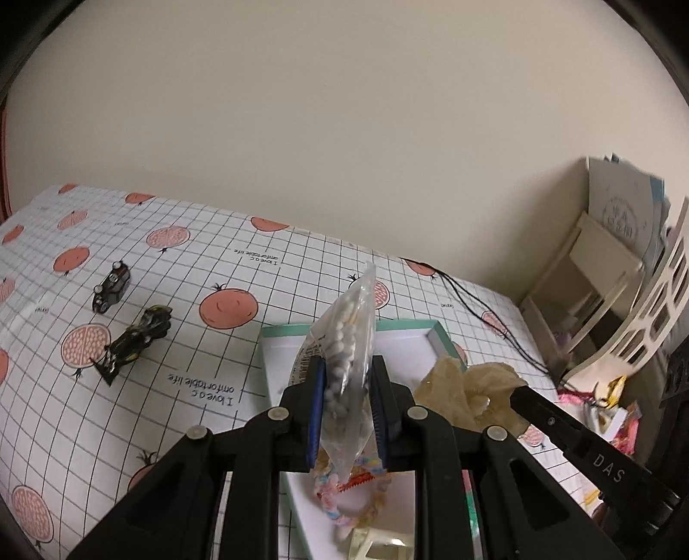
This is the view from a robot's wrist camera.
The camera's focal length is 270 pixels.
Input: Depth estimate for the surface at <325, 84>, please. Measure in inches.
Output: 13 in.
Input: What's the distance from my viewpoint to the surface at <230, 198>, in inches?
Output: 17 in.
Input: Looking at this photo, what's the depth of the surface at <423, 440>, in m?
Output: 0.07 m.
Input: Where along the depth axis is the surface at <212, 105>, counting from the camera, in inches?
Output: 13 in.
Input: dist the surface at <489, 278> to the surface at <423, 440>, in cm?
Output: 60 cm.
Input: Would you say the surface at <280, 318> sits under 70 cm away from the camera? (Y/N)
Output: Y.
